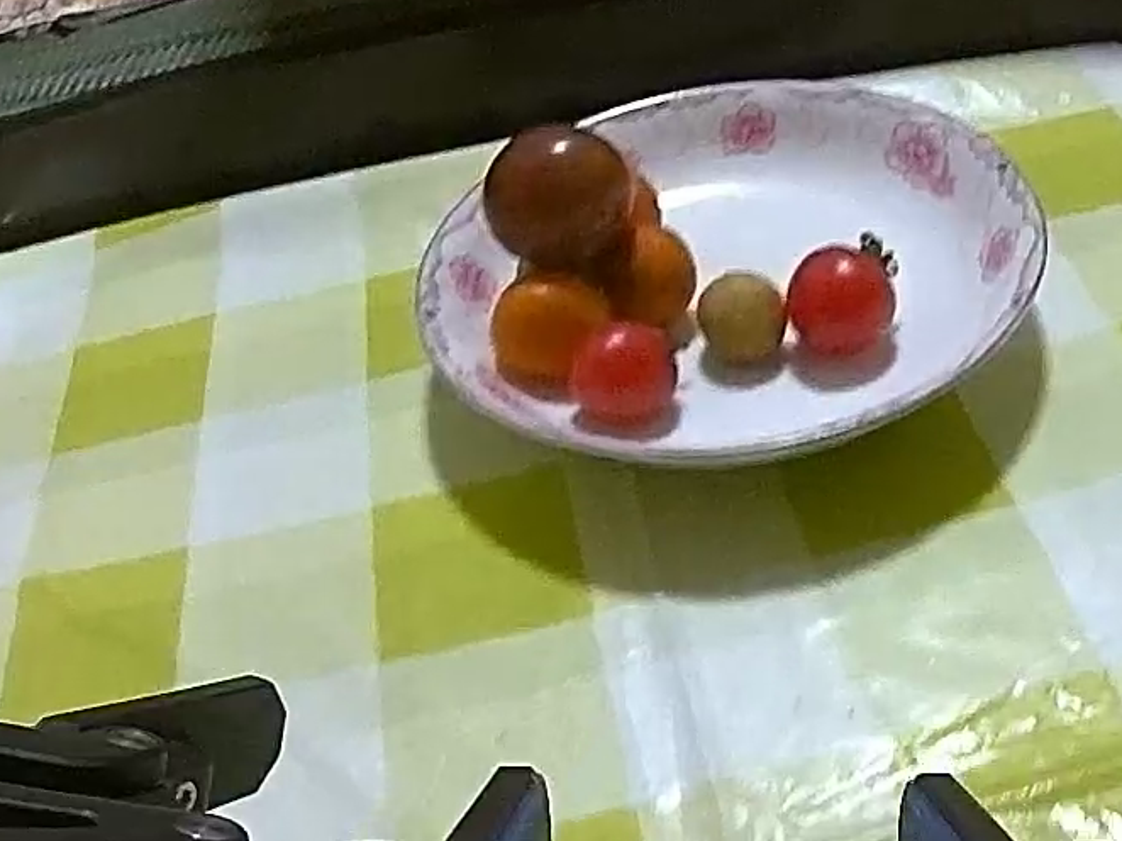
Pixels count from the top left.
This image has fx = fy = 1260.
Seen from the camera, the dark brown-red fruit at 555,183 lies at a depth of 33.1 cm.
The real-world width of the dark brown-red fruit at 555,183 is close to 4.1 cm.
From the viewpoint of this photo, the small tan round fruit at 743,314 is 34.2 cm away.
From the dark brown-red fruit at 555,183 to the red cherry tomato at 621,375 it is 5.7 cm.
